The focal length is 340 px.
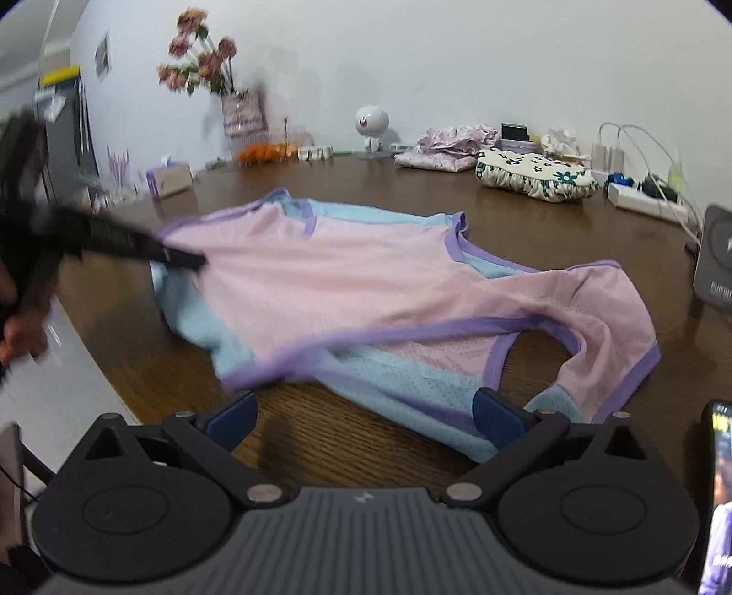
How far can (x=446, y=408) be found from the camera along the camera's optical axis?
15.6 centimetres

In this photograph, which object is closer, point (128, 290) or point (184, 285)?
point (184, 285)

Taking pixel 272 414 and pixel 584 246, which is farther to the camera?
pixel 584 246

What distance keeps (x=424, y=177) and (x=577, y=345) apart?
45.5cm

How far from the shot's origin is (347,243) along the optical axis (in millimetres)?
318

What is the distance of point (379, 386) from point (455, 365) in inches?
1.74

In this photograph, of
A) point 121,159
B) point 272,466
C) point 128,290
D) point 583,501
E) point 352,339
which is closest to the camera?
point 583,501

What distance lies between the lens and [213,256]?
1.082 feet

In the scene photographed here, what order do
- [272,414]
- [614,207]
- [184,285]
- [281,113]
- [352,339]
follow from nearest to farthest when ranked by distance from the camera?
[272,414] → [352,339] → [184,285] → [614,207] → [281,113]

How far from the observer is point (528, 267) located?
0.27 m

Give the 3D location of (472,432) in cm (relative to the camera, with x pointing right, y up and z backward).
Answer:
(4.7, -5.3, -14.3)

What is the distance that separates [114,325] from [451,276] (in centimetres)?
29.3

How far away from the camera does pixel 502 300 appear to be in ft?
0.68

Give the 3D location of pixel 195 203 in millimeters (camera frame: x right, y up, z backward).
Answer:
(-331, 211, -570)

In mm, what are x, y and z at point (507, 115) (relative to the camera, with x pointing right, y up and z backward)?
(304, 436, -612)

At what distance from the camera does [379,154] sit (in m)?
0.75

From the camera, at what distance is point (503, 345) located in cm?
19.2

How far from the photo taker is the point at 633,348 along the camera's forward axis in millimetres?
160

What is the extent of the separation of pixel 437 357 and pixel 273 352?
0.10m

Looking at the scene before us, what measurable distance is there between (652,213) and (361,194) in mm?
472

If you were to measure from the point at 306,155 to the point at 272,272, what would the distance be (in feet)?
2.16

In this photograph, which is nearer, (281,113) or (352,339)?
(352,339)

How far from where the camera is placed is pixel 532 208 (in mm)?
400
